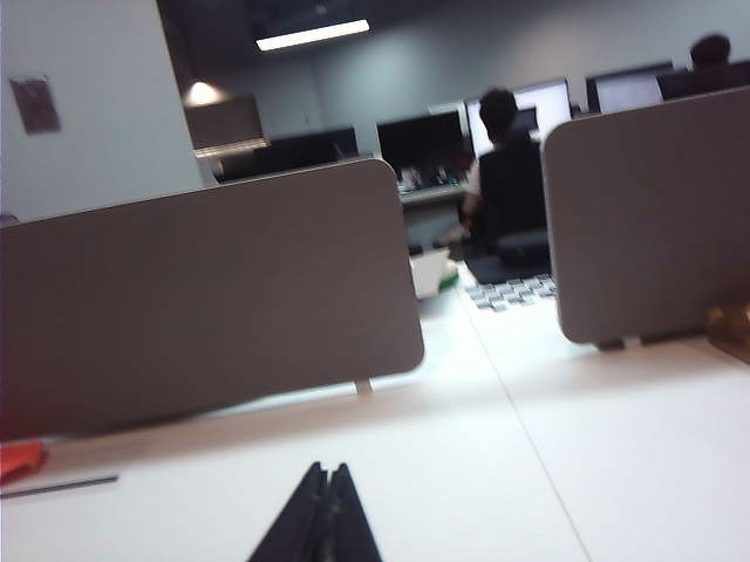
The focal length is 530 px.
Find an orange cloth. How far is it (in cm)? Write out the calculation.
Location: (21, 459)
Edges: (19, 444), (23, 475)
Size in the image = √((23 - 19)² + (475 - 444)²) = 31 px
True size ≈ 4.6 cm
Depth = focal length × true size / size in the image = 530 × 4.6 / 31 = 78.6 cm
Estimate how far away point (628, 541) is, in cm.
44.5
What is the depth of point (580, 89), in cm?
427.5
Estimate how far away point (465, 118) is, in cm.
391.8
